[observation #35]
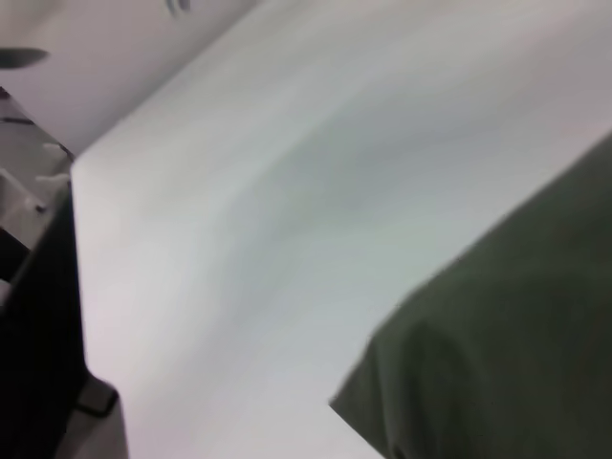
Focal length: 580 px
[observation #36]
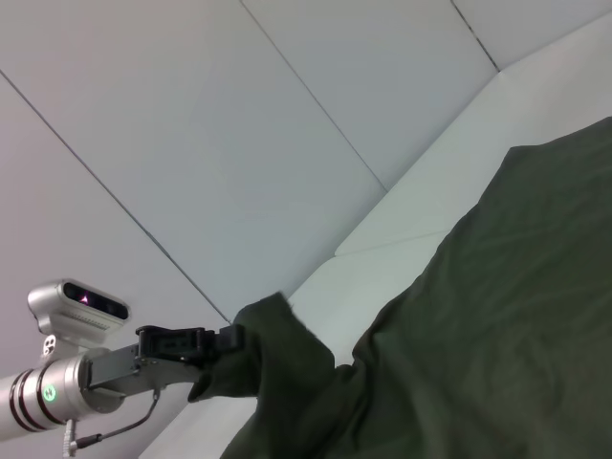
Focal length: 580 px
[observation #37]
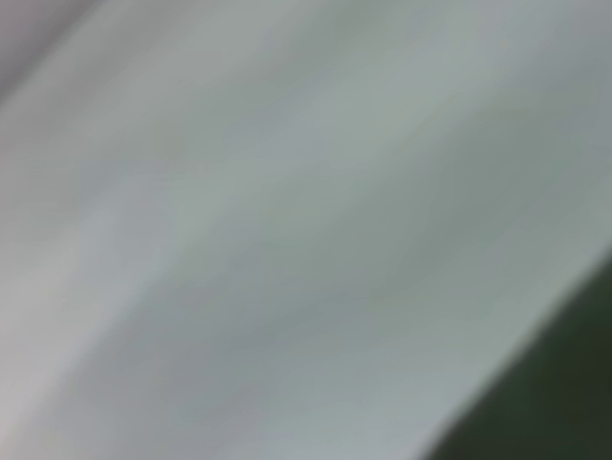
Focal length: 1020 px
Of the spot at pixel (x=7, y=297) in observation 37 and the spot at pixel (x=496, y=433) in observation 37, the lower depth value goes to the spot at pixel (x=496, y=433) in observation 37.
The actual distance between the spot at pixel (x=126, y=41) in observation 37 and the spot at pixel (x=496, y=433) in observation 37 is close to 51.9 centimetres.
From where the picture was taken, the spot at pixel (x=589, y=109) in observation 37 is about 36.4 centimetres away.
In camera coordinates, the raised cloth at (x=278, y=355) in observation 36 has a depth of 47.0 centimetres.
